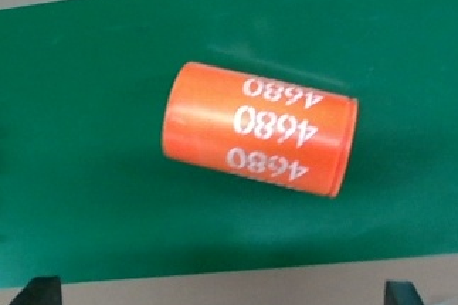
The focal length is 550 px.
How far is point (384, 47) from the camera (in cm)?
26.1
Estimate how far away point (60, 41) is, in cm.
27.6
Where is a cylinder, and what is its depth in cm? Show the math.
Pixel: (255, 128)
Edges: (168, 106), (350, 150)
Size in pixels = √((350 − 168)² + (150 − 106)²) = 187 px
Physical size ≈ 7.1 cm
Distance from the camera = focal length × physical size / size in pixels = 550 × 7.1 / 187 = 20.9 cm
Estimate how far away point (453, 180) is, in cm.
26.3
